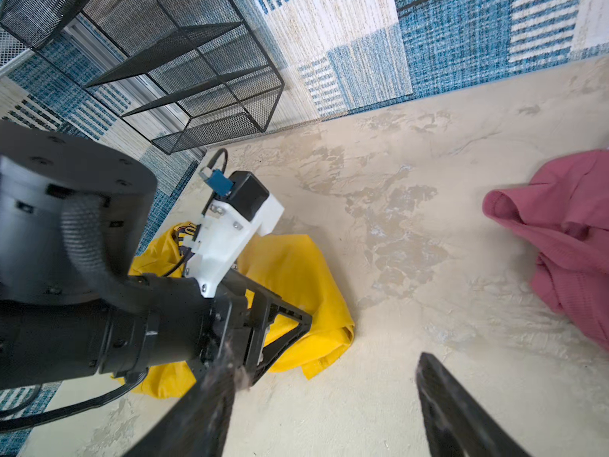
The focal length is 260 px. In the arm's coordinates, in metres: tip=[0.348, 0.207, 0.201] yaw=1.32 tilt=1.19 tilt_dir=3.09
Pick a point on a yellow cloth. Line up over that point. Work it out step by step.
Yellow cloth: at (281, 261)
Going straight down, the gripper lands at: (420, 413)
Offset right in the image ≈ -0.127 m
Offset up in the image ≈ 0.151 m
Image right, in the arm's axes = (cos(yaw), sin(yaw)) = (cos(1.32), sin(1.32)) = (0.248, 0.969)
Image up, in the arm's axes = (-sin(yaw), cos(yaw)) = (-0.969, 0.248)
Move = offset right * image right + offset up * image up = -0.127 * (0.248, 0.969) + 0.151 * (-0.969, 0.248) = (-0.178, -0.086) m
Target = tip + move = (0.348, 0.207) + (-0.178, -0.086) = (0.170, 0.121) m
Length of the move = sqrt((-0.178)^2 + (-0.086)^2) = 0.198 m
Already lined up (within 0.02 m)? 0.198 >= 0.02, so no
